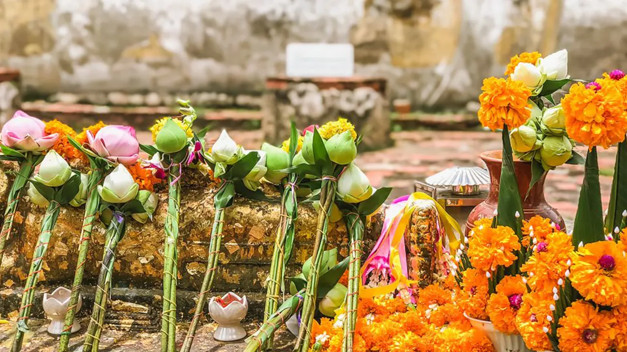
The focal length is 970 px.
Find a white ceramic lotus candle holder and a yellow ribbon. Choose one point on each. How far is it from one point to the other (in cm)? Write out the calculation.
White ceramic lotus candle holder: at (229, 316), depth ≈ 118.3 cm
Yellow ribbon: at (399, 236), depth ≈ 120.6 cm
Gap in the image plane ≈ 23.1 cm
Depth gap = 120.6 - 118.3 = 2.3 cm
Straight-line distance = sqrt(gap in the image plane^2 + depth gap^2) = sqrt(23.1^2 + 2.3^2) = 23.2 cm
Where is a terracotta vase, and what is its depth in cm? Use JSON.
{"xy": [523, 185], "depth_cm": 114.5}
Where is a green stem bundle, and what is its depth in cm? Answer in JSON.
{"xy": [82, 253], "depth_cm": 116.4}
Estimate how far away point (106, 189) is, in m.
1.150
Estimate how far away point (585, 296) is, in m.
0.955
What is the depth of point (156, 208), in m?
1.255
